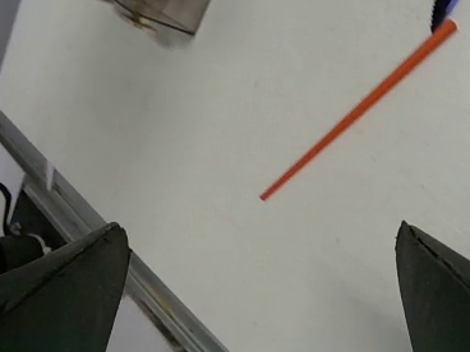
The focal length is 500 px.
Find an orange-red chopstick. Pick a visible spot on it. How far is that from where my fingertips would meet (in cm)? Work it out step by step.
Where the fingertips would meet: pixel (261, 235), depth ≈ 14.9 cm
Orange-red chopstick: pixel (445, 31), depth ≈ 31.5 cm
Ahead = object depth − fingertip depth = 31.5 − 14.9 = 16.6 cm
Right of the fingertips ≈ 10.9 cm
Down from the fingertips ≈ -11.1 cm
Total distance = √(ahead² + right² + down²) = √(16.6² + 10.9² + (-11.1)²) = 22.8 cm
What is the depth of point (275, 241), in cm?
38.9
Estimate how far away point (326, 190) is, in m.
0.363
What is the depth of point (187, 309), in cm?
44.4
